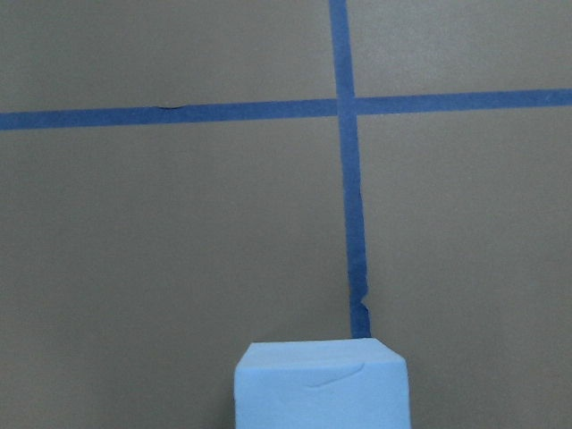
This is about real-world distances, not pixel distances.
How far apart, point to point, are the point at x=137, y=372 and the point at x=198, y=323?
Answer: Around 3.7 cm
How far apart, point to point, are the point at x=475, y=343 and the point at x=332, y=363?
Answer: Around 9.9 cm
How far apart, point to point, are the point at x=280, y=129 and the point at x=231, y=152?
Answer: Around 2.9 cm
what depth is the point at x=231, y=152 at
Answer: Around 21.8 cm
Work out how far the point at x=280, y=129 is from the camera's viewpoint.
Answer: Around 21.9 cm
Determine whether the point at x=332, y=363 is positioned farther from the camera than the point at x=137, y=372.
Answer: No
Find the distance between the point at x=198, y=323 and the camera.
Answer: Around 20.5 cm
